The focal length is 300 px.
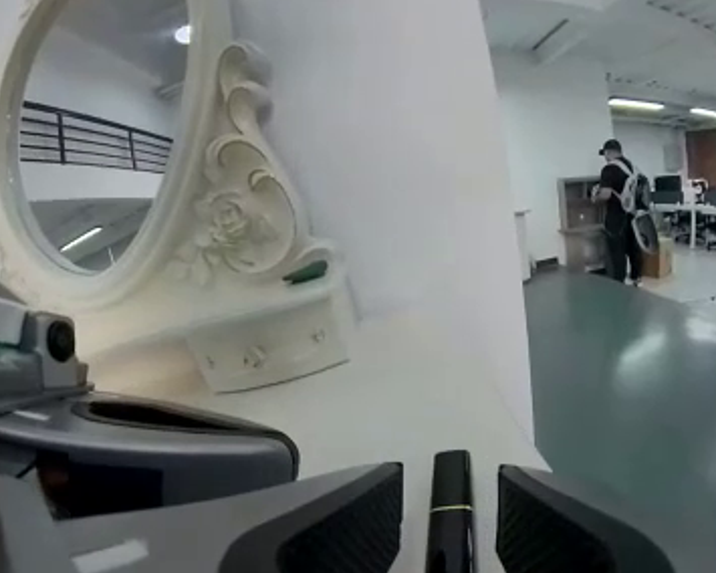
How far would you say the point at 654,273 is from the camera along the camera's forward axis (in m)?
2.34

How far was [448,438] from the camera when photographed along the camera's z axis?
6.89 inches

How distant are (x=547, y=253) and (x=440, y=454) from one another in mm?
3658

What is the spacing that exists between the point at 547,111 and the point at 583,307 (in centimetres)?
240.3

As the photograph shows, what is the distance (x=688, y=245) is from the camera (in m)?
2.94

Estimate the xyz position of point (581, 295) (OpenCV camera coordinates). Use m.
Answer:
(1.946, 0.036, 2.202)

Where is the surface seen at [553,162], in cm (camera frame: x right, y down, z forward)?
(212.0, -150.6, 290.6)

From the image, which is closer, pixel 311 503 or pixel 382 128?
pixel 311 503

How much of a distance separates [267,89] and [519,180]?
132.15 inches

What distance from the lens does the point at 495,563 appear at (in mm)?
90

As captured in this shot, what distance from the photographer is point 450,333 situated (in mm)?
333

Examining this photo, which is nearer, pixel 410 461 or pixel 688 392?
pixel 410 461

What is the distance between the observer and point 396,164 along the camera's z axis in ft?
1.37

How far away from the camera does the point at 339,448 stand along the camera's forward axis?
0.659 ft

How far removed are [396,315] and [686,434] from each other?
142.2cm

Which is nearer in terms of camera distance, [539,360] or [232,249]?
[232,249]

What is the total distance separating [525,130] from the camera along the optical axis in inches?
114.78

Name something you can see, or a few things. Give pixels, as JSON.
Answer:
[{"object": "black lipstick", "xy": [448, 555]}, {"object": "ornate oval mirror", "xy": [113, 122]}]
